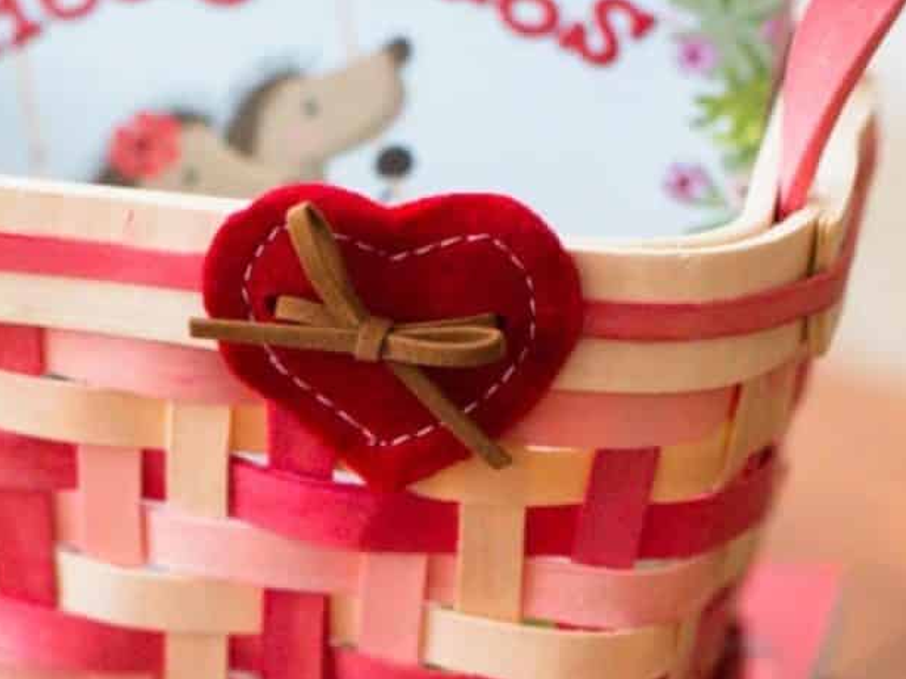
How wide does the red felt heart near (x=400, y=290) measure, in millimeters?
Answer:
60 mm
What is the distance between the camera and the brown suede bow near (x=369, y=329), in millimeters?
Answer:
522 mm
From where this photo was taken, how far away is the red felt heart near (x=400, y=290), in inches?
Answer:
20.8 in
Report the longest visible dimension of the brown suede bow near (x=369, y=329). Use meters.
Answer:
0.055 m
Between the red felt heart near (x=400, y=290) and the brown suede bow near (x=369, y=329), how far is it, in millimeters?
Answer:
10 mm
